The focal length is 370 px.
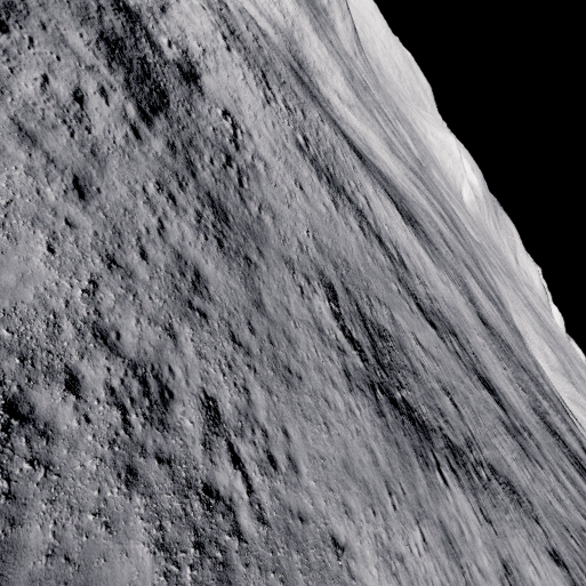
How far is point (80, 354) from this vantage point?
7.31m

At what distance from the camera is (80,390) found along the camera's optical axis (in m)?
6.99

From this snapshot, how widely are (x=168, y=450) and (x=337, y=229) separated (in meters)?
19.0

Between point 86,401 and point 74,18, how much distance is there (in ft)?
47.1

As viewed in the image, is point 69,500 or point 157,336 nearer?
point 69,500

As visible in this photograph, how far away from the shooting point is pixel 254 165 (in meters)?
18.9

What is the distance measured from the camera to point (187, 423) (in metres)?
8.45

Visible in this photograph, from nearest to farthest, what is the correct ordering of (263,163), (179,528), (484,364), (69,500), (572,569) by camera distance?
(69,500)
(179,528)
(263,163)
(572,569)
(484,364)

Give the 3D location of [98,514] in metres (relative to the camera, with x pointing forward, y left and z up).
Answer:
(6.21, 3.22, -3.63)

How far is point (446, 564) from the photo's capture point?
43.4 feet

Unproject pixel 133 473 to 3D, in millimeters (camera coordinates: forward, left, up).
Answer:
(6972, 2997, -3327)

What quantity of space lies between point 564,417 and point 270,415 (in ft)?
251

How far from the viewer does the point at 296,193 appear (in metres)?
21.6

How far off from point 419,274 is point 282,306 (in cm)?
2579

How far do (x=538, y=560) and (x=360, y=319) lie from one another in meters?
14.4

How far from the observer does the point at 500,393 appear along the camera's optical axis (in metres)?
35.7

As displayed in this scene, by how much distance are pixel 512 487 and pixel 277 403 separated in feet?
63.2

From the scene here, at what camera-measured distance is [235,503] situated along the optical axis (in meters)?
8.33

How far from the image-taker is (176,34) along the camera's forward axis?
19244mm

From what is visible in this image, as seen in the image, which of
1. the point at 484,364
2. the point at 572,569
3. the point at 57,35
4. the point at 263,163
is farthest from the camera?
the point at 484,364

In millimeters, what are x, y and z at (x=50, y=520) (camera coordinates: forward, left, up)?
(5679, 3688, -3420)

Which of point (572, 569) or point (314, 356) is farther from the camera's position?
point (572, 569)

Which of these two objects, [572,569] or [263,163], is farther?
[572,569]
